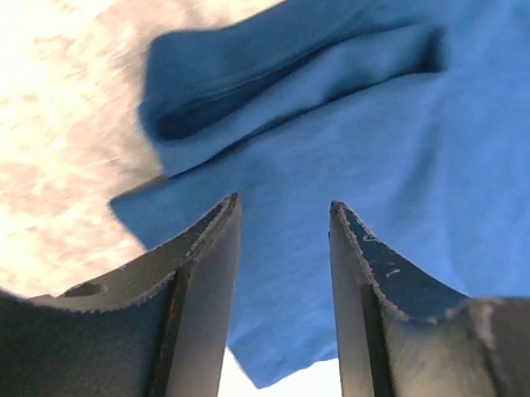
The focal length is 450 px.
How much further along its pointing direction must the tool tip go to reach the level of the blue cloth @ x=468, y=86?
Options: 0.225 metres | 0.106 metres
0.106 metres
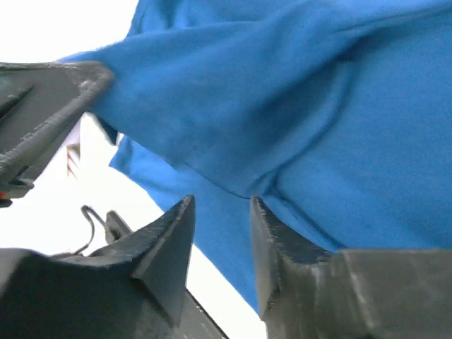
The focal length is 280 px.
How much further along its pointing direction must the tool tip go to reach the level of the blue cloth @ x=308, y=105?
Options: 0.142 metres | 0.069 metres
0.069 metres
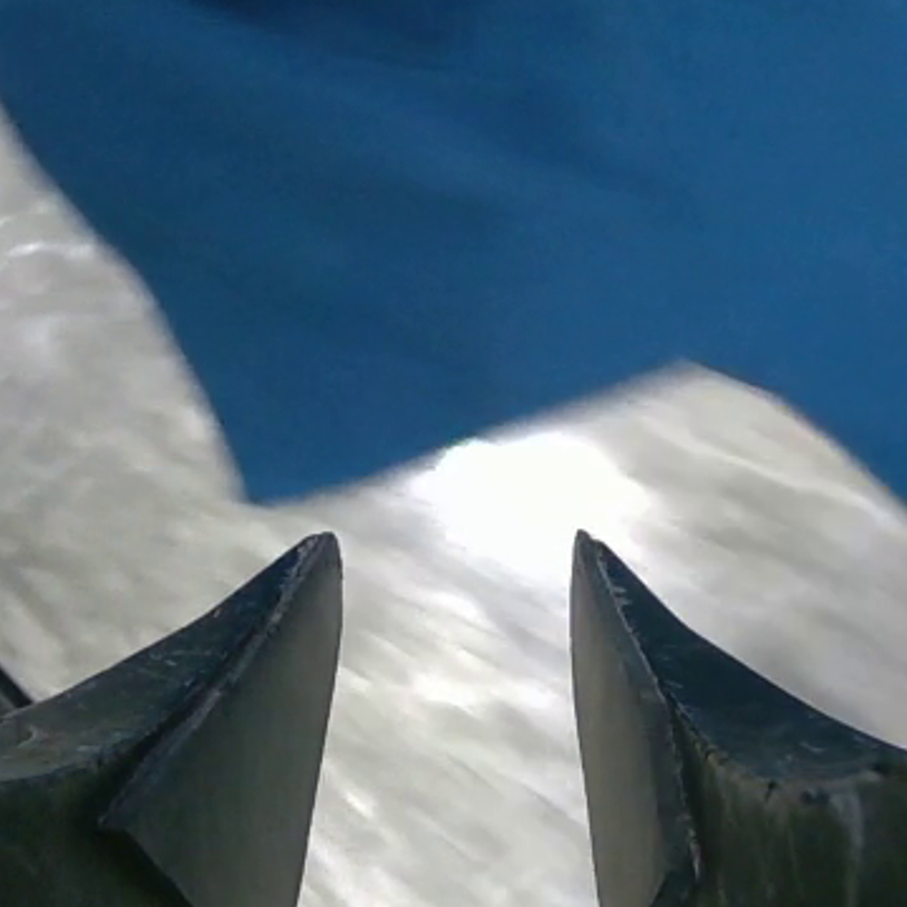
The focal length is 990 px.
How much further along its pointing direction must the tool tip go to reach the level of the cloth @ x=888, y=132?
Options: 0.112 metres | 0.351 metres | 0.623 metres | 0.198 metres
0.112 metres
